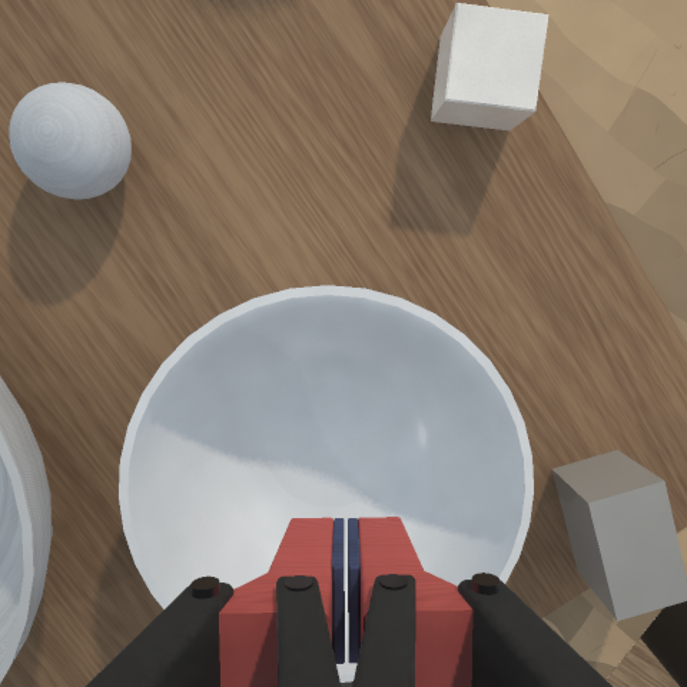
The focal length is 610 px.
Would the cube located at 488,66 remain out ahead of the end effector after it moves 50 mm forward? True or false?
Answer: true
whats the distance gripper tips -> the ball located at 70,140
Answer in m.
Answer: The gap is 0.161 m.
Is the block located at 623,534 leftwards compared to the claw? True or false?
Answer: false
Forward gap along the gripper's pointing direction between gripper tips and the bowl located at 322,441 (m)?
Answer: 0.118 m or so.
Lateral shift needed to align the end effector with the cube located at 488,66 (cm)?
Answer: Around 5.0 cm to the right.
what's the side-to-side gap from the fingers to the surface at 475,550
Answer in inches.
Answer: Around 1.9 in to the right.
